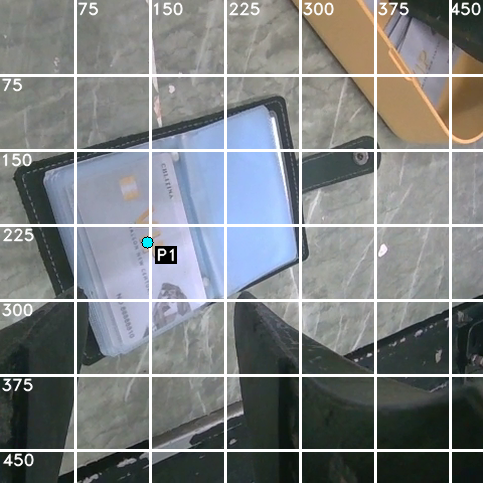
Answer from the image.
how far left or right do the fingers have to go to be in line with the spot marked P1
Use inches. Left: 0.4in
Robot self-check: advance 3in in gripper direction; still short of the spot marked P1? No
